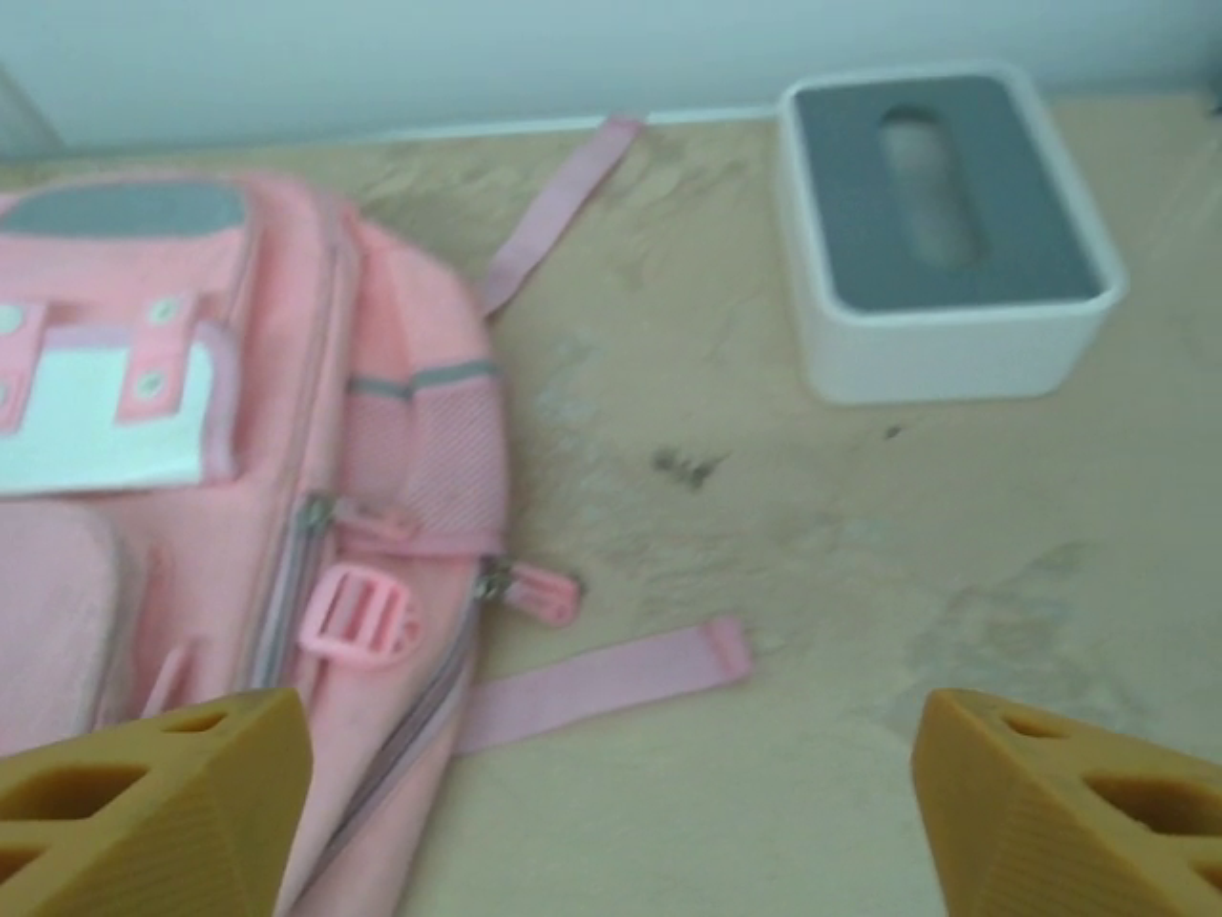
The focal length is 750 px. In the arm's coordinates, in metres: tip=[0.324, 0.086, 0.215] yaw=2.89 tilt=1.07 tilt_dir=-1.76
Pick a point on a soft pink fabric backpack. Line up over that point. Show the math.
Soft pink fabric backpack: at (256, 469)
Spot straight below the gripper: (672, 878)
Gap right in the image ≈ -0.139 m
Gap up in the image ≈ 0.119 m
Image right, in the arm's axes = (cos(yaw), sin(yaw)) = (cos(2.89), sin(2.89)) = (-0.969, 0.249)
Image up, in the arm's axes = (-sin(yaw), cos(yaw)) = (-0.249, -0.969)
Move = gap right × image right + gap up × image up = -0.139 × (-0.969, 0.249) + 0.119 × (-0.249, -0.969) = (0.105, -0.150) m
Goal = tip + move = (0.324, 0.086) + (0.105, -0.150) = (0.429, -0.064) m
Distance to move = √(0.105² + (-0.150)²) = 0.183 m
Lined up to begin with (within 0.02 m)? 0.183 ≥ 0.02, so no
